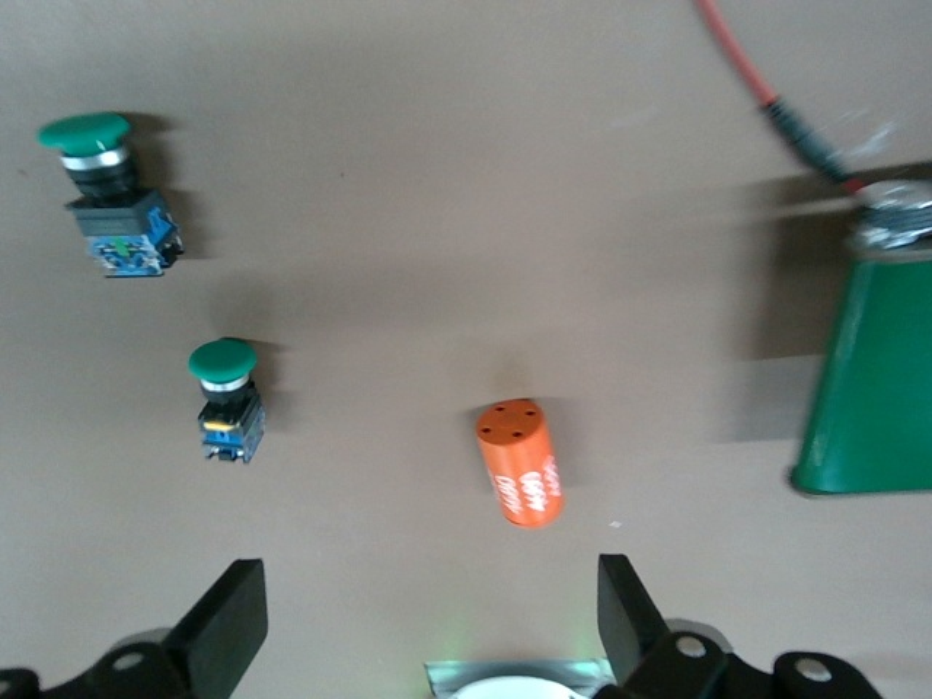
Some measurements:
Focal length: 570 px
For a 2.6 centimetres opening, is the orange cylinder narrow enough?
no
What's the biggest dimension of the orange cylinder, in cm?
8.7 centimetres
